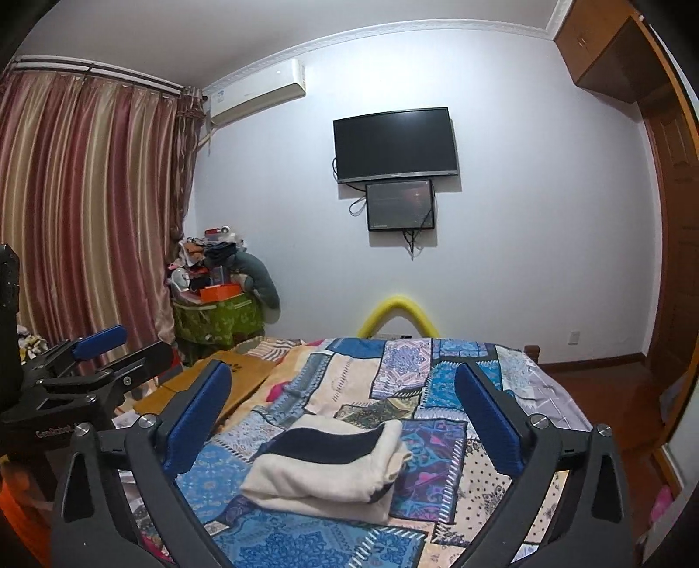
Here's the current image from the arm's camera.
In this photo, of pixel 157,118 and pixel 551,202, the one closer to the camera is pixel 551,202.
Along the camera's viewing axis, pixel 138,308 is 1.42 m out.
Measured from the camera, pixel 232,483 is 0.37 m away.
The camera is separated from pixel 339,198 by 1.65 m.
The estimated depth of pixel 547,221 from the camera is 1.25 m.
